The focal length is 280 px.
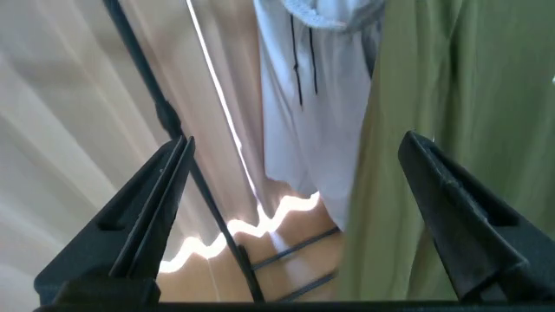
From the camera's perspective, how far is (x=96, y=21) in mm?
534

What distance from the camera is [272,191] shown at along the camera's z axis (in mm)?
1061

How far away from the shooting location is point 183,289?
103.9cm

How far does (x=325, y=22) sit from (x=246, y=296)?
0.92m

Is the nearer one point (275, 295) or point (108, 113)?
point (108, 113)

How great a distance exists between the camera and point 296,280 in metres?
1.02

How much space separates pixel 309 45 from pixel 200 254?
89.1cm

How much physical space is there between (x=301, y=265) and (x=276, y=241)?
0.452 ft

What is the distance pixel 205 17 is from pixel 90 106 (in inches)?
12.68

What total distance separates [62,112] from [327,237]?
94.3cm

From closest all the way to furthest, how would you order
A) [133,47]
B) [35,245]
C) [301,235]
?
[133,47]
[35,245]
[301,235]

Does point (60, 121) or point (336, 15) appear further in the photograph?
point (60, 121)

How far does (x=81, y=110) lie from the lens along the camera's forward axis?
621 millimetres

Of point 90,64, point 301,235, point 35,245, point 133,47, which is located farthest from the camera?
point 301,235

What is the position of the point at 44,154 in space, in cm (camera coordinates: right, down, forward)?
(-54.0, -0.2, 65.4)

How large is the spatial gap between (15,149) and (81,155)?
12.2cm

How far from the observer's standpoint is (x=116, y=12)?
376 millimetres

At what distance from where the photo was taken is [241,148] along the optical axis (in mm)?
864

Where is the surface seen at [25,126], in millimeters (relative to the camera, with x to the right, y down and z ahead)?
(-539, -62, 602)

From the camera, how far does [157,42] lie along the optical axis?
593 mm

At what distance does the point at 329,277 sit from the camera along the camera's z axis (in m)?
1.01

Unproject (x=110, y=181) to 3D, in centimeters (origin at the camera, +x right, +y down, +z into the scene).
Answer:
(-45.1, 7.2, 76.8)

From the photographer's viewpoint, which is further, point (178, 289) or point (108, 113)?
point (178, 289)
